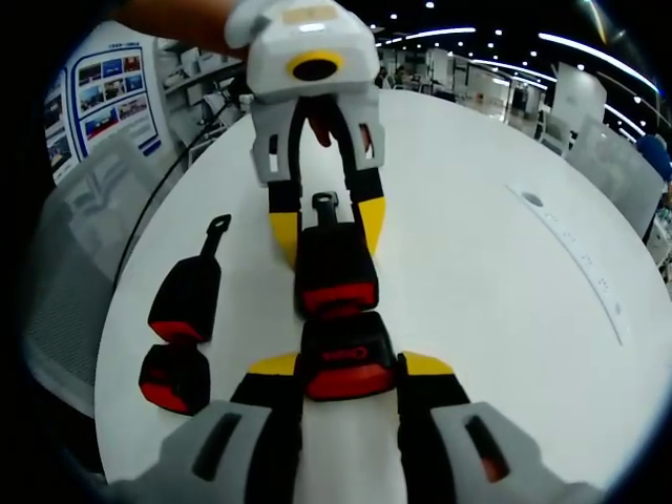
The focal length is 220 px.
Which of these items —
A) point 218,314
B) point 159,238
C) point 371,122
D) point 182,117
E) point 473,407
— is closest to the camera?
point 473,407

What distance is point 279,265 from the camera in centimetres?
18.1

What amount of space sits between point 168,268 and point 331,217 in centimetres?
18.6

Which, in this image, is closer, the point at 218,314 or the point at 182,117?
the point at 218,314

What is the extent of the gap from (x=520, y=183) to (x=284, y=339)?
412mm

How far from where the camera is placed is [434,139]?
0.40m

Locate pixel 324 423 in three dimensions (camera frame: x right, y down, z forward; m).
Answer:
(-0.011, 0.094, 0.100)

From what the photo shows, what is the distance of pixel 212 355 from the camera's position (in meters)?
0.13

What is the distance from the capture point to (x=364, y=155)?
0.457 ft

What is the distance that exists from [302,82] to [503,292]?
0.21m

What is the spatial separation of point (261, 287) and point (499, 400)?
0.632 feet

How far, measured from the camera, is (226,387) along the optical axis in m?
0.11

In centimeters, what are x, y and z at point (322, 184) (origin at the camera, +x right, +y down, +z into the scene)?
(-2.6, -9.2, 26.7)

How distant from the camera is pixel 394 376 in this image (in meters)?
0.10

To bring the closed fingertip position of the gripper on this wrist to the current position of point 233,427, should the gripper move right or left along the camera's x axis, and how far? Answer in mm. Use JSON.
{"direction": "left", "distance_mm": 38}

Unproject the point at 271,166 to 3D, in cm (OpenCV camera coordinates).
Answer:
(-4.9, -6.2, 13.6)

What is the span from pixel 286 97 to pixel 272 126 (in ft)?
0.08

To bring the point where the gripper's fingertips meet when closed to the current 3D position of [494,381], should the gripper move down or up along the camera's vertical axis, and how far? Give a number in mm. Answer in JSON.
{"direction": "down", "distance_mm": 20}

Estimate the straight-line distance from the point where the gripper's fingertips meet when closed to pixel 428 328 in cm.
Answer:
5.6

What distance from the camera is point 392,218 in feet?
0.70

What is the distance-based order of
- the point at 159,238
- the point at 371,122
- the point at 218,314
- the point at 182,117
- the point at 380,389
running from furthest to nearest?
the point at 182,117 → the point at 159,238 → the point at 218,314 → the point at 371,122 → the point at 380,389

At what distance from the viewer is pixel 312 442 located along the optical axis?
0.09m

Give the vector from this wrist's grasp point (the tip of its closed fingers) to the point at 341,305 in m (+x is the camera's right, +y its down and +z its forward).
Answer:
(-0.005, -0.033, 0.007)

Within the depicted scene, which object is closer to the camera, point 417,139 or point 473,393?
point 473,393

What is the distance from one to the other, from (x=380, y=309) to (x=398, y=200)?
0.448 ft

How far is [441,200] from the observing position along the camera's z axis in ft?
0.77

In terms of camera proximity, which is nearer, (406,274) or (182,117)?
(406,274)
